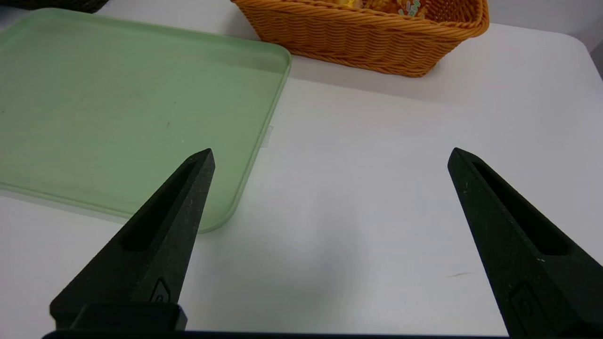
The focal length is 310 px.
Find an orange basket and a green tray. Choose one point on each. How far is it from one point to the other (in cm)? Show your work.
Orange basket: pixel (394, 44), depth ≈ 34.0 cm
Green tray: pixel (128, 93), depth ≈ 35.6 cm
Offset in the image plane ≈ 31.1 cm
Depth offset = 35.6 - 34.0 = 1.6 cm
Straight-line distance = √(offset in the image plane² + depth offset²) = √(31.1² + 1.6²) = 31.1 cm
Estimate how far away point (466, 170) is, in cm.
10.7
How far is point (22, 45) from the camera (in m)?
0.396
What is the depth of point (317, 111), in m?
0.353
